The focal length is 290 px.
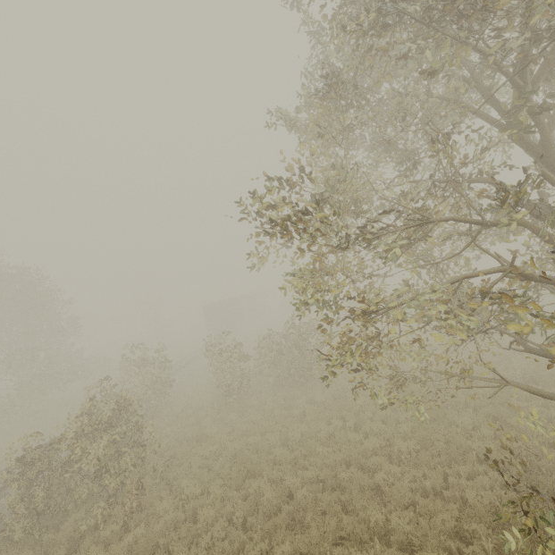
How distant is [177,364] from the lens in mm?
28535

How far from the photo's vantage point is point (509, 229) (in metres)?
9.07

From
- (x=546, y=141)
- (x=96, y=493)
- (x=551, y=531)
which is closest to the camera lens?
(x=551, y=531)

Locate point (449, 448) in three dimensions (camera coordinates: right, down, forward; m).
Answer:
(5.65, 5.59, 9.35)

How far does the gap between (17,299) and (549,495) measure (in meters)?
30.4

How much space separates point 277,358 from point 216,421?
494cm

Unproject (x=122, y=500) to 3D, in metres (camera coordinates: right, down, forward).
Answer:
(-5.06, 7.28, 9.36)

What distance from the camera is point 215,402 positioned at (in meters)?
17.5

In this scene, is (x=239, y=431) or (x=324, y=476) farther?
(x=239, y=431)

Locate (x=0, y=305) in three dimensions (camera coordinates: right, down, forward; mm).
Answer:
(-18718, 1876, 19360)

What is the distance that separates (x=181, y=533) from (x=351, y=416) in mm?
7519

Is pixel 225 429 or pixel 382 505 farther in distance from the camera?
pixel 225 429

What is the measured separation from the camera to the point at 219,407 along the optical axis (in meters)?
17.1

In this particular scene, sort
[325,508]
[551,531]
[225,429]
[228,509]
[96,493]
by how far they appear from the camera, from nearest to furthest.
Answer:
[551,531] → [325,508] → [228,509] → [96,493] → [225,429]

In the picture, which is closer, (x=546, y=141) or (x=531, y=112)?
(x=531, y=112)

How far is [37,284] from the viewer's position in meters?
22.9

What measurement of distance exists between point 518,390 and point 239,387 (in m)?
13.5

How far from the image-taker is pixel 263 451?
11.2 meters

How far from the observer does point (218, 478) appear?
33.8ft

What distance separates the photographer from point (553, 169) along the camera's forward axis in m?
5.89

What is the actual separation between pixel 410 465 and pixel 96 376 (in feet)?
108

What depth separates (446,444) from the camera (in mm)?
9909
